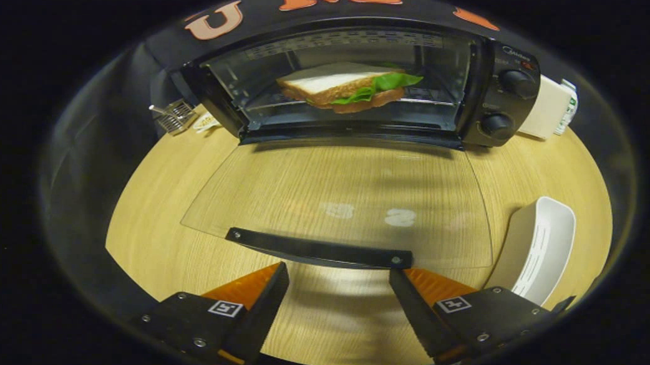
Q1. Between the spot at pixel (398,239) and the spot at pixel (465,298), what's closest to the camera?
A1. The spot at pixel (465,298)

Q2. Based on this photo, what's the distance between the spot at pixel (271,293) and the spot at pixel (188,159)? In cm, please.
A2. 39.3 centimetres

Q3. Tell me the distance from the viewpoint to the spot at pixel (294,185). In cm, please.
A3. 23.1 centimetres

